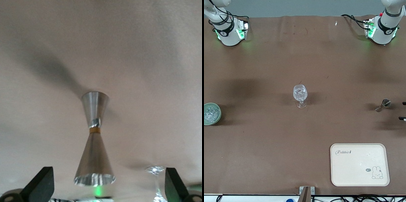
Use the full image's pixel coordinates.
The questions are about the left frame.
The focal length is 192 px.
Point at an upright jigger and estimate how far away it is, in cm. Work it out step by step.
Pixel: (94, 140)
Edges: (93, 186), (102, 92)
Apparent span = √((102 - 93)² + (186 - 92)²) = 94 px
Real span ≈ 12.2 cm
Distance = focal length × real span / apparent span = 192 × 12.2 / 94 = 24.9 cm
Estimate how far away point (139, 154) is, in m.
0.505
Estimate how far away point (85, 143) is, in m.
0.418
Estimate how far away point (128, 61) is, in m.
0.221
